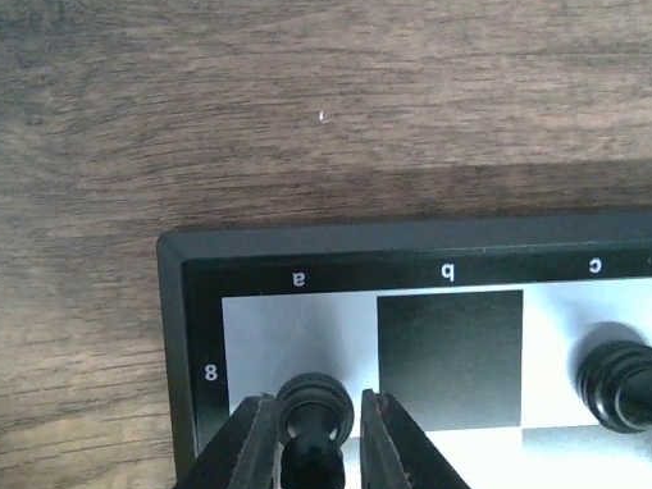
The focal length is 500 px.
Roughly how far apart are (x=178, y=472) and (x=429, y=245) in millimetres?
76

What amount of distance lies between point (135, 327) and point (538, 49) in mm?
118

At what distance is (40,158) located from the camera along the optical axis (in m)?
0.117

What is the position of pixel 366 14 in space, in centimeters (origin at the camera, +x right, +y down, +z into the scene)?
(1.0, -5.3, 11.6)

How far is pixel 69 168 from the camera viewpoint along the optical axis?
118 mm

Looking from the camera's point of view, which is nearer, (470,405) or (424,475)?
(424,475)

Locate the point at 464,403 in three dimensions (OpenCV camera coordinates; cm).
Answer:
(3.0, 3.5, 11.1)

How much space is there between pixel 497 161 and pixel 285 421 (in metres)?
0.077

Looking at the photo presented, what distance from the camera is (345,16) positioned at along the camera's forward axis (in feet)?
0.381

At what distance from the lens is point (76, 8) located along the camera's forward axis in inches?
4.47

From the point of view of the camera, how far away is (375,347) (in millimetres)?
108

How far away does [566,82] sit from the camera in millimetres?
120

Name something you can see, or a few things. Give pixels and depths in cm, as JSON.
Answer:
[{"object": "rook", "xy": [314, 442], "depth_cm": 8.8}]

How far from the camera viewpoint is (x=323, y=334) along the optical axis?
0.108 meters

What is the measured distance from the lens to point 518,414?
0.365ft

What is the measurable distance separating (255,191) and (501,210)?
0.060 metres

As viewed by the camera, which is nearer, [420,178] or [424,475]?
[424,475]
